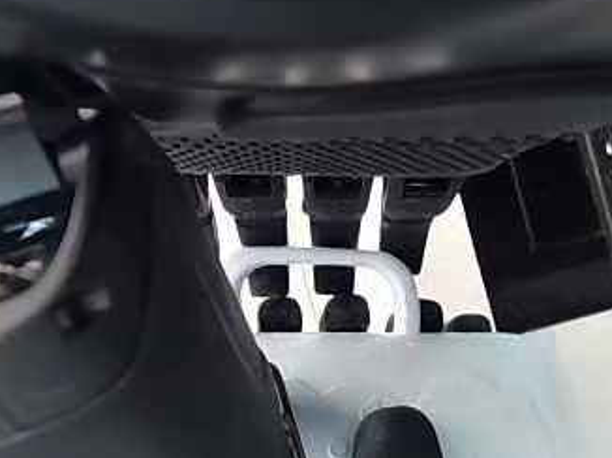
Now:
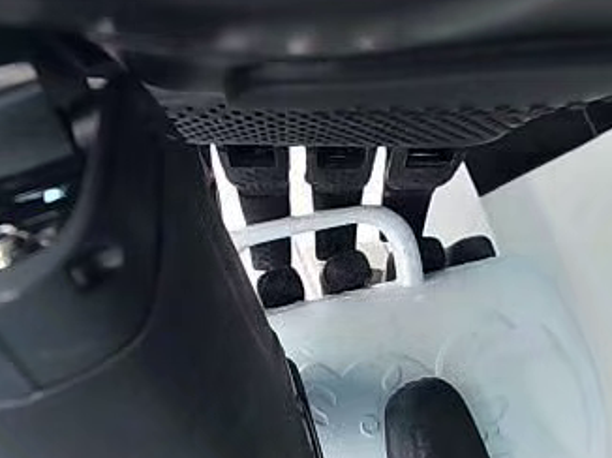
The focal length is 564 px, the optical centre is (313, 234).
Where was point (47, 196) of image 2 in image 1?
moved
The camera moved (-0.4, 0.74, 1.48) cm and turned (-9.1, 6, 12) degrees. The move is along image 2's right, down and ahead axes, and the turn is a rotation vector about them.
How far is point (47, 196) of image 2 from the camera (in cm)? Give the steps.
Match in image 1: it moved, so can't triangulate
Estimated depth ≈ 5.5 cm
